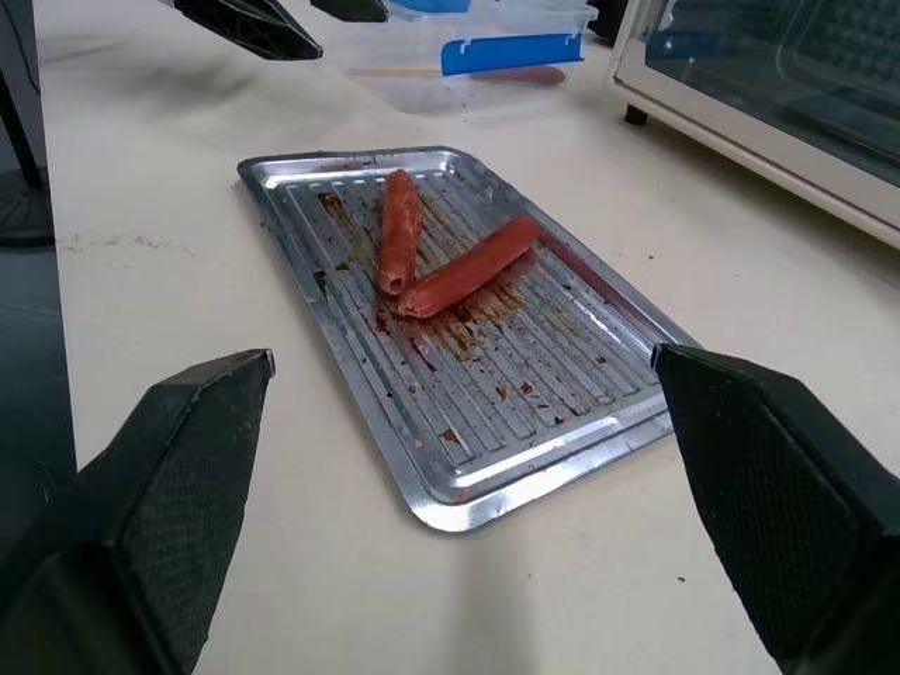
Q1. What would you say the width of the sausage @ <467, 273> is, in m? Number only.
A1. 0.016

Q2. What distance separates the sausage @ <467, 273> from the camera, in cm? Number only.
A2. 24.0

